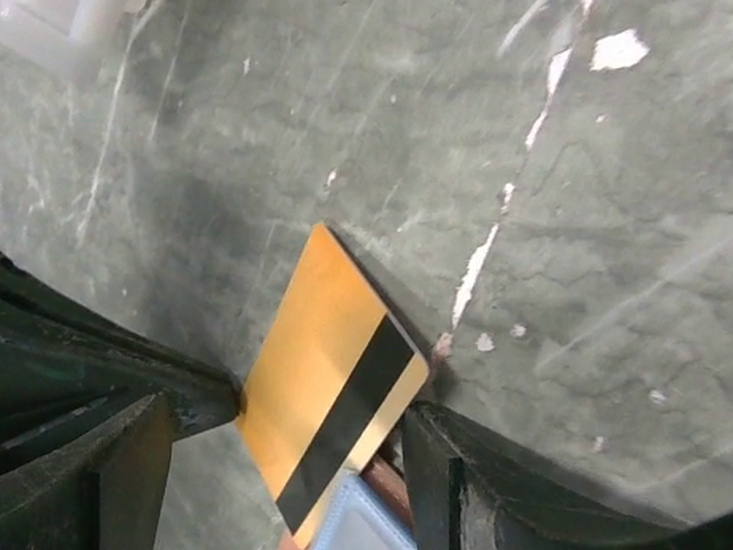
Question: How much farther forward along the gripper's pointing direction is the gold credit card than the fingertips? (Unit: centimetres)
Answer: Around 1.6 centimetres to go.

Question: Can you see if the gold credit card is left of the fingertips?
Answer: No.

